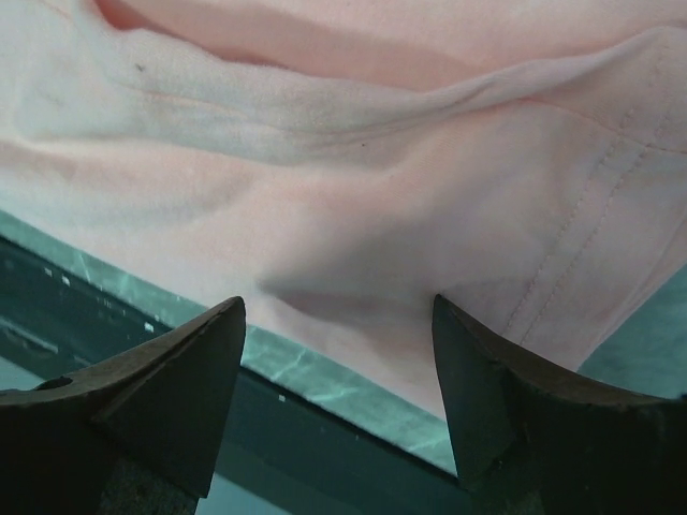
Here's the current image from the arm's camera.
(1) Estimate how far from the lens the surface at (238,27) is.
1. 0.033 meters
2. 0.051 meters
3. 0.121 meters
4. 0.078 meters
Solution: 3. 0.121 meters
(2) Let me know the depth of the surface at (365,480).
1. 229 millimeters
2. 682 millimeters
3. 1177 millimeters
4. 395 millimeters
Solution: 1. 229 millimeters
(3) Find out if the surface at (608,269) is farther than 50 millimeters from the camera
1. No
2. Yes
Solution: 2. Yes
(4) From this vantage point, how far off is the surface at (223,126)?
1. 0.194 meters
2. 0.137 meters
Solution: 2. 0.137 meters
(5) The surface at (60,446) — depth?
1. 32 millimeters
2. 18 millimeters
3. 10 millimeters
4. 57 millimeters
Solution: 4. 57 millimeters
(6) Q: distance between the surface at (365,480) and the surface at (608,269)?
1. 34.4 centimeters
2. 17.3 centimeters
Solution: 2. 17.3 centimeters
